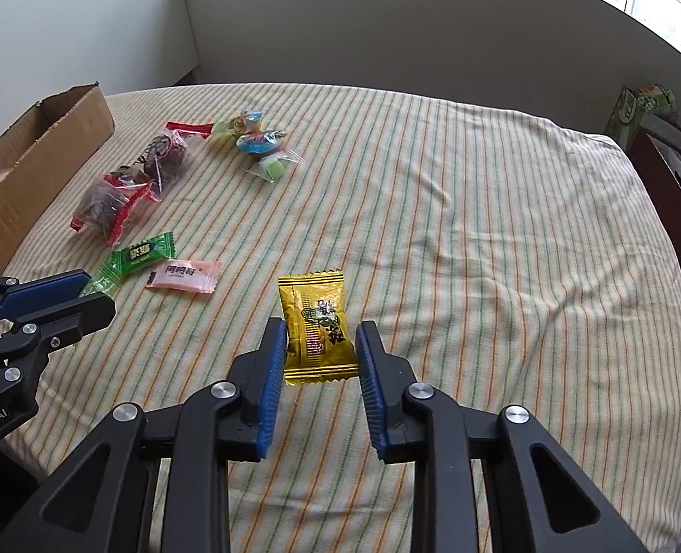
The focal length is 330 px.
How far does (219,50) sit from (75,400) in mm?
836

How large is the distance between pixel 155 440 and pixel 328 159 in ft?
0.73

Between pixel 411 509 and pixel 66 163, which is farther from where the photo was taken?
pixel 66 163

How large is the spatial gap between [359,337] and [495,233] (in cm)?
14.0

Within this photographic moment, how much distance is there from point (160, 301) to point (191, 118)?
21.2cm

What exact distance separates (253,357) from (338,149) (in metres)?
0.20

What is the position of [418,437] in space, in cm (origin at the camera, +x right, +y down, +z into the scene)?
(2.0, 4.0, 7.2)

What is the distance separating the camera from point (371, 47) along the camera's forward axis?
58.5 cm

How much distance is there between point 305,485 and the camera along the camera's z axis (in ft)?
0.40

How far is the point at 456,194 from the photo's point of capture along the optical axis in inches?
8.59

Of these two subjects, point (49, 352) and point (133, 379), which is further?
point (133, 379)

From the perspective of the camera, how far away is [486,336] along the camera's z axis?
0.16m

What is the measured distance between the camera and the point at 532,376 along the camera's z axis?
0.15 meters

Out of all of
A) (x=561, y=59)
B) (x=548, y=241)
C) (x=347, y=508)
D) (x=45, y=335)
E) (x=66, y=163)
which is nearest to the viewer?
(x=45, y=335)

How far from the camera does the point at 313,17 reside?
0.54 m

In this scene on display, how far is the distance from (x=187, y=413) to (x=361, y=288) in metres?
0.12

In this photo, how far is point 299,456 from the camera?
0.13 metres

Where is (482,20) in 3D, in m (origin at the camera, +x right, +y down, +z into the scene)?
(0.313, -0.519, 0.471)

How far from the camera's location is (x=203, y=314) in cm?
16.7

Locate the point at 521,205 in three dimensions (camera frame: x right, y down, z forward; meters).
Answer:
(0.138, -0.050, 0.214)

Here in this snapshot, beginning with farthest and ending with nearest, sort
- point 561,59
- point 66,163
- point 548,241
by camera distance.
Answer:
point 561,59, point 66,163, point 548,241

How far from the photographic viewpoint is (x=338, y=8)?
51.8cm
